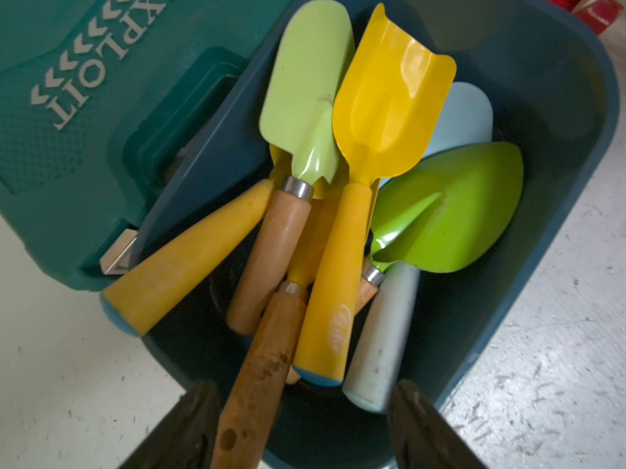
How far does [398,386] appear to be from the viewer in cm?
9.0

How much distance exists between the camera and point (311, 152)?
158 millimetres

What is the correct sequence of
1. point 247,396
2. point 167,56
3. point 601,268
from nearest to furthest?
point 247,396 → point 167,56 → point 601,268

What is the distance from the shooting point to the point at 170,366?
13.2 centimetres

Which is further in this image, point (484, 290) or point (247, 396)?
point (484, 290)

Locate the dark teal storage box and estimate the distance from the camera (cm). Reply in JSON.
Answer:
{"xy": [554, 119], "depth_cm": 15.8}

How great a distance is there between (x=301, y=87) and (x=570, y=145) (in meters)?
0.14

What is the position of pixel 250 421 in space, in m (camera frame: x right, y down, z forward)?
(-0.025, 0.071, 0.111)

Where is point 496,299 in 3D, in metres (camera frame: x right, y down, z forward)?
(0.083, 0.028, 0.129)

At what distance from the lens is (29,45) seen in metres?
0.17

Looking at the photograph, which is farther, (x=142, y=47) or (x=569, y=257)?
(x=569, y=257)

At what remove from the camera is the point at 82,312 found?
0.21 metres

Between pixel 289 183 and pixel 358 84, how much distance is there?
7.2 centimetres

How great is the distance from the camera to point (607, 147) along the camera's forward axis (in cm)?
13.0

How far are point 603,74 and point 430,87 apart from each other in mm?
76

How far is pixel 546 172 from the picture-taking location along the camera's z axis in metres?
0.15

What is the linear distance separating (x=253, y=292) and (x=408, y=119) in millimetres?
136

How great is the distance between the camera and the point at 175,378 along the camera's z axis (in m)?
0.13
